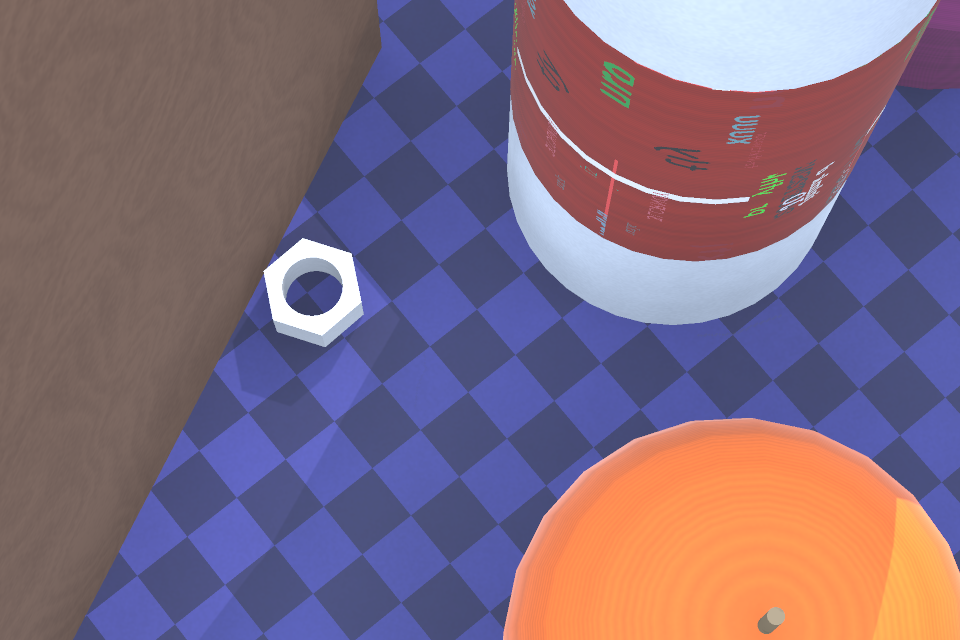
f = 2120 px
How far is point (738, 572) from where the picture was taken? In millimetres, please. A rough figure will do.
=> 305
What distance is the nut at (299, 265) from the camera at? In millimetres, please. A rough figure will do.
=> 382
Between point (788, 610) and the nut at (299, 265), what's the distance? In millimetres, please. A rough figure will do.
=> 121
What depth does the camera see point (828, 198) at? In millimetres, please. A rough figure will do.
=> 344
